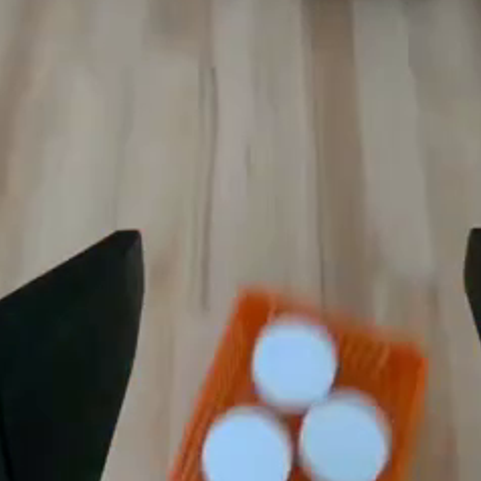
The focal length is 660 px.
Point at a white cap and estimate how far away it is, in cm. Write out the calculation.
Position in the image: (294, 358)
Endpoints: (295, 318), (295, 411)
Span in the image = 411 - 318 = 93 px
Real span ≈ 4.6 cm
Depth = focal length * real span / span in the image = 660 * 4.6 / 93 = 32.6 cm
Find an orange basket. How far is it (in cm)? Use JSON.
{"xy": [378, 360], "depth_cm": 36.5}
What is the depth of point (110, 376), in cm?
8.9
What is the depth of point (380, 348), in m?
0.36
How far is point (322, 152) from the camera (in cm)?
48.3
